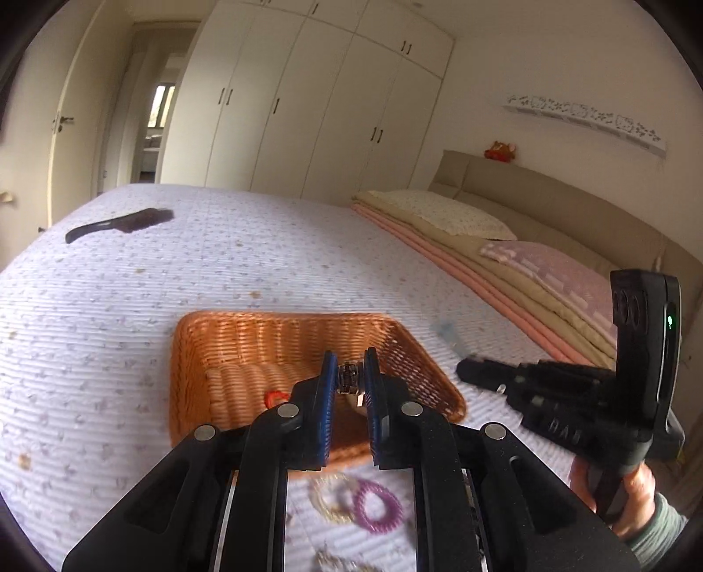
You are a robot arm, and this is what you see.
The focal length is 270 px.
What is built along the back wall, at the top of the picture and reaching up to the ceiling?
It is a row of tall white cupboards.
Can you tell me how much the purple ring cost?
No, I can't tell its price.
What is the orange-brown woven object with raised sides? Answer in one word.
Basket
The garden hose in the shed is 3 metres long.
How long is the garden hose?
3 metres
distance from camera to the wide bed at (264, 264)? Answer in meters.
0.557 m
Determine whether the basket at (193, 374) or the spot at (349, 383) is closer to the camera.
the spot at (349, 383)
